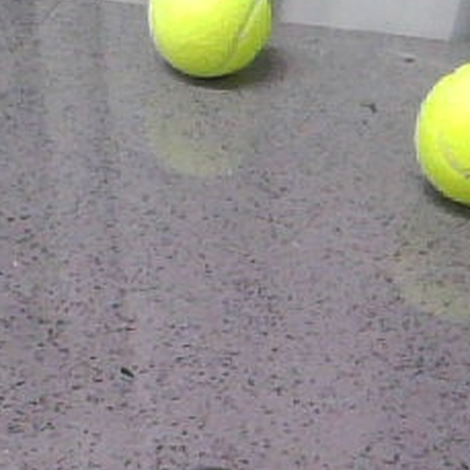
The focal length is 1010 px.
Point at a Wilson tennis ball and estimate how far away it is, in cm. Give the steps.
Pixel: (210, 7)
Endpoints: (148, 14), (269, 14)
Span in the image = 269 − 148 = 121 px
True span ≈ 6.6 cm
Distance from the camera = focal length × true span ÷ span in the image = 1010 × 6.6 ÷ 121 = 55.1 cm
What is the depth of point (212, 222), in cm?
45.1
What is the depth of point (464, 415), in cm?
35.7
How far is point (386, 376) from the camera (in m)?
0.372
